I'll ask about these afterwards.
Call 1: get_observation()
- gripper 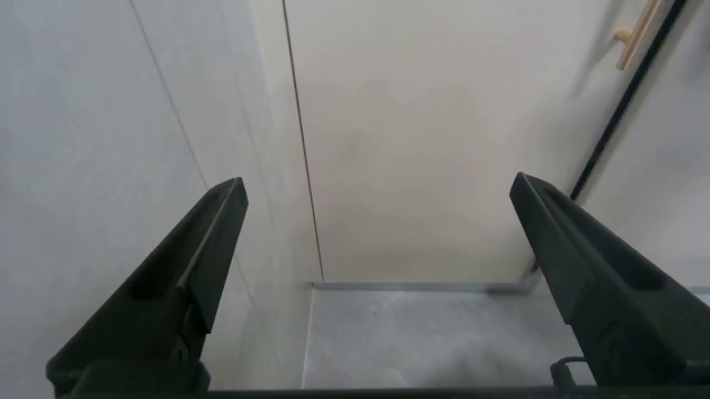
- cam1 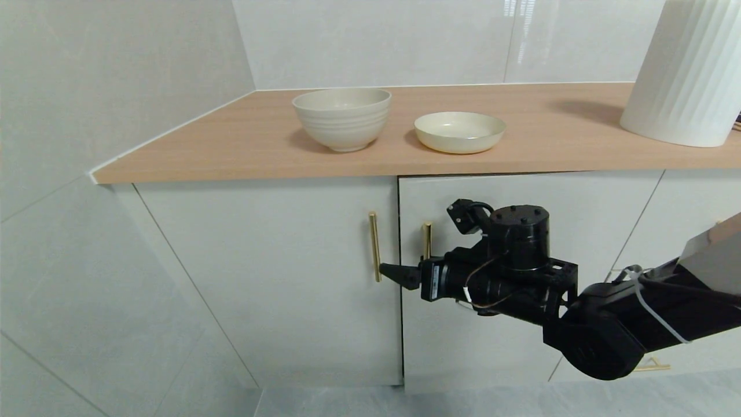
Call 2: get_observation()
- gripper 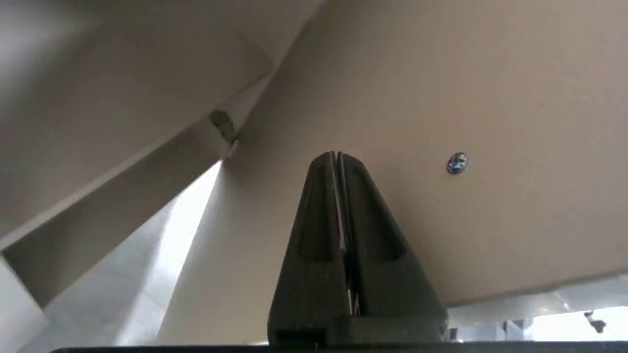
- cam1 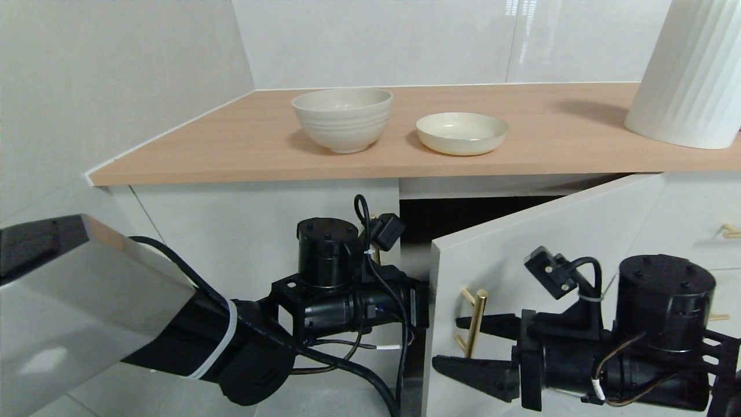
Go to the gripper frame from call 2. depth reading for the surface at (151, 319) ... 24 inches
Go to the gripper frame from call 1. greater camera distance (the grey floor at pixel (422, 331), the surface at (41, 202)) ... the grey floor at pixel (422, 331)
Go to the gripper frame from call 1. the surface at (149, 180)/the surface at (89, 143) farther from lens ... the surface at (149, 180)
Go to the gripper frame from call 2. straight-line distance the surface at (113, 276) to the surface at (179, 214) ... 7 inches
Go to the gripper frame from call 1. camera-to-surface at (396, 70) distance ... 16 inches
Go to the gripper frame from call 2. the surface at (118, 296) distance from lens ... 23 inches
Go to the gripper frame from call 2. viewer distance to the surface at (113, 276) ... 24 inches
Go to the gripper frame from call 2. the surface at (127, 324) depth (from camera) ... 23 inches
